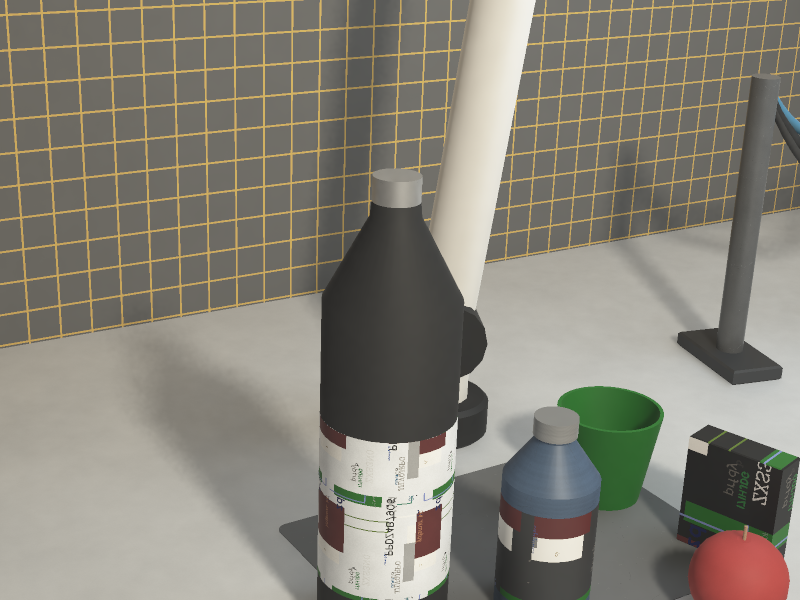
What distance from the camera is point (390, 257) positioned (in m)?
0.787

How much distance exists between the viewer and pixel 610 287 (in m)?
1.526

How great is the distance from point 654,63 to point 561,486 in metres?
0.880

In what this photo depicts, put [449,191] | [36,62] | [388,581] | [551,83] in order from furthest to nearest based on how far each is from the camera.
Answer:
1. [551,83]
2. [36,62]
3. [449,191]
4. [388,581]

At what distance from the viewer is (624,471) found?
1.034 m

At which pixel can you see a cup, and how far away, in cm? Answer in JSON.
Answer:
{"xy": [616, 448], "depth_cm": 102.1}

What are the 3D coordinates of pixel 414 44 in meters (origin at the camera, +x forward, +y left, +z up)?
(1.435, -0.016, 0.274)

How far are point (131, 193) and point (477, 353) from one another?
41.9 cm

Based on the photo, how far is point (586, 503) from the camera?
0.874 meters

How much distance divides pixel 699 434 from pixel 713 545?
107 millimetres

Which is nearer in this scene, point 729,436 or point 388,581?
point 388,581

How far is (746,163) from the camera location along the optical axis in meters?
1.255

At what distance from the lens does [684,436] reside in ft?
3.871

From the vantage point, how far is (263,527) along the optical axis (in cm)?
101.2

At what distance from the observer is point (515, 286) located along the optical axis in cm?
151.8

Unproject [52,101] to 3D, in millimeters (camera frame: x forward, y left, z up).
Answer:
(1250, 325, 186)

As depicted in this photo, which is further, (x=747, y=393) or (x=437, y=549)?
(x=747, y=393)

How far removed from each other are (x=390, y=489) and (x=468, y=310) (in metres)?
0.309
